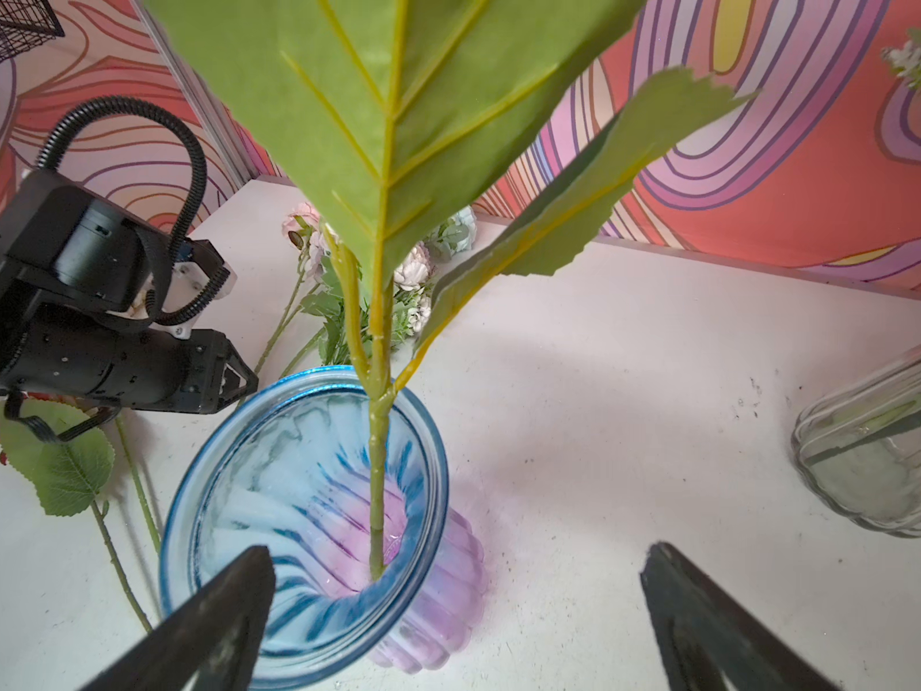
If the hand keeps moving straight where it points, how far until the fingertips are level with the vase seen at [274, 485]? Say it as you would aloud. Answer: sixty-one millimetres
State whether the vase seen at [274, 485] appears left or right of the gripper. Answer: left
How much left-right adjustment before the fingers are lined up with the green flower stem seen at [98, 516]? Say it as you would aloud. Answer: left three hundred thirty millimetres
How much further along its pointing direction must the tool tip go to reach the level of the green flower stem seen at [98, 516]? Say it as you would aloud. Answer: one hundred ninety-five millimetres
